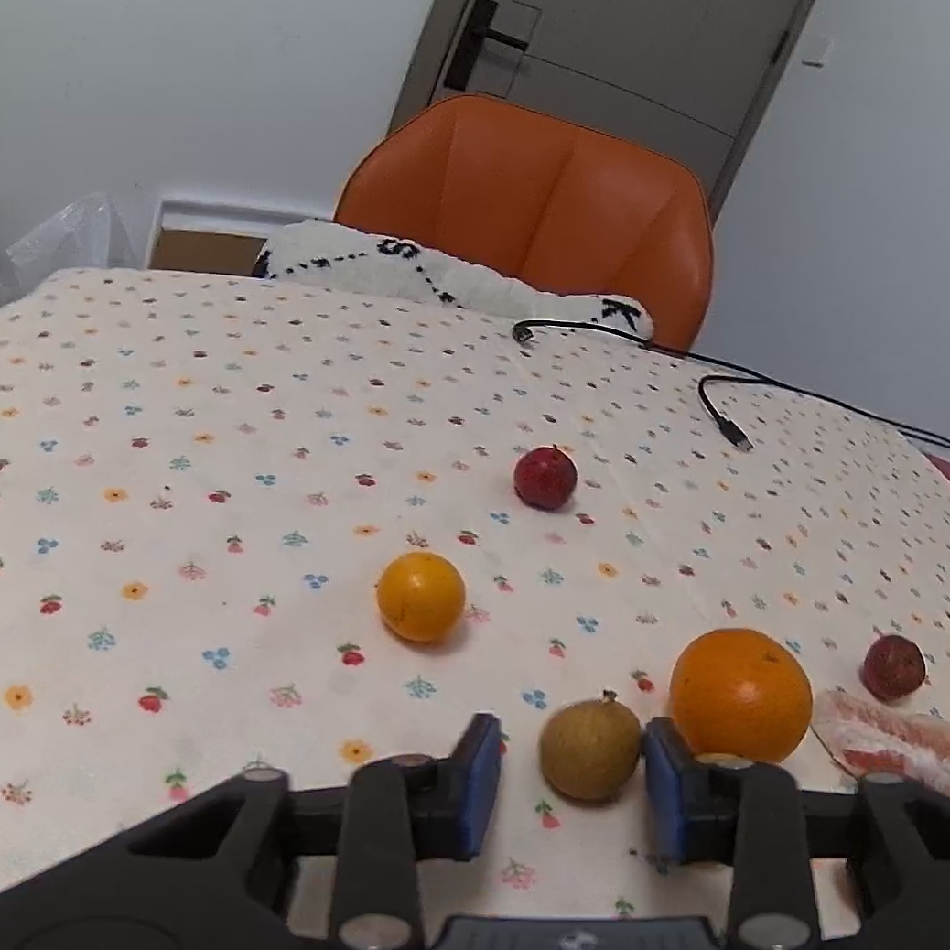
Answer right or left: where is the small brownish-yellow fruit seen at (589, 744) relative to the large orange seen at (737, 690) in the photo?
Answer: left
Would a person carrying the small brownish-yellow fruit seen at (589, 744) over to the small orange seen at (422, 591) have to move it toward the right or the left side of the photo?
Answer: left
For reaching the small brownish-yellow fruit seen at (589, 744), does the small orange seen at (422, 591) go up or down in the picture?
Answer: down
